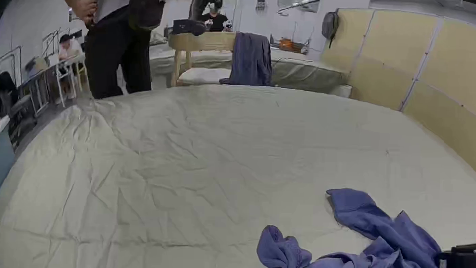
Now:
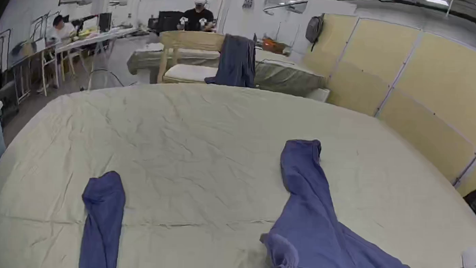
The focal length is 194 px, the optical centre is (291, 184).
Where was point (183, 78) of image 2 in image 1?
[196, 81]
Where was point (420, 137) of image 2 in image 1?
[448, 131]
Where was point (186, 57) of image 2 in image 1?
[201, 61]
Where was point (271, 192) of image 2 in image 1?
[288, 202]
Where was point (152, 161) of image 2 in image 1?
[154, 170]
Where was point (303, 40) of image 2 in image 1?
[319, 37]
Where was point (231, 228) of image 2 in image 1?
[238, 249]
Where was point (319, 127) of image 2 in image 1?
[343, 124]
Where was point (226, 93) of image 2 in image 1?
[240, 92]
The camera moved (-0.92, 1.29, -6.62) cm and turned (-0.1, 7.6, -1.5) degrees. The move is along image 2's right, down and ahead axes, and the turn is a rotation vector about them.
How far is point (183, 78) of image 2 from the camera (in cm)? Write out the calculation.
Same point in image 1: (196, 81)
Lens distortion: too large to triangulate
Estimated depth ≈ 87.6 cm
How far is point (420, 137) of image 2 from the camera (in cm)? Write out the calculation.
Same point in image 1: (448, 131)
Lens distortion: too large to triangulate
Estimated depth ≈ 130.5 cm
